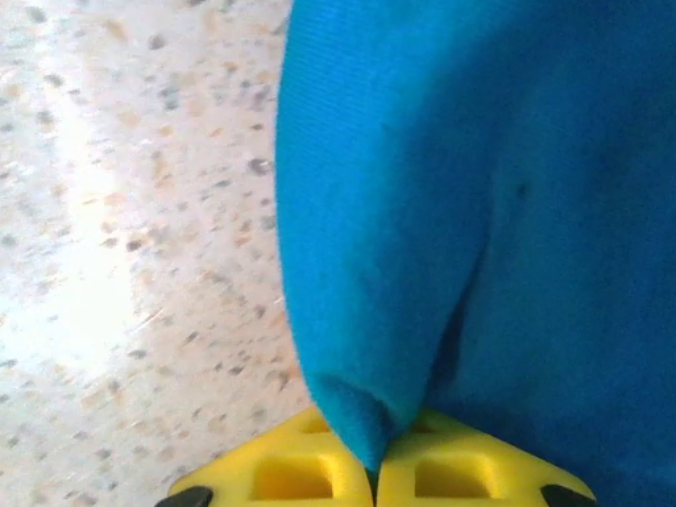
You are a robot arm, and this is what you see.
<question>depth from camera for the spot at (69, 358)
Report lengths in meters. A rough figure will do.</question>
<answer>roughly 0.10 meters</answer>
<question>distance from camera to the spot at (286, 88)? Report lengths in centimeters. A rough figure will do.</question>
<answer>roughly 8 centimeters</answer>
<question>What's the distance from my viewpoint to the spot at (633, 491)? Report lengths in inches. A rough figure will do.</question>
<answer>roughly 4 inches</answer>
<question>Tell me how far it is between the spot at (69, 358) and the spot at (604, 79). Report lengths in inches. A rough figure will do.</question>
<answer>roughly 4 inches</answer>
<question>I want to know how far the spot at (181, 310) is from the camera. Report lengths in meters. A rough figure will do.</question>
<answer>roughly 0.10 meters</answer>
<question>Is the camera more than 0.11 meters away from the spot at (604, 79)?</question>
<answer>no</answer>
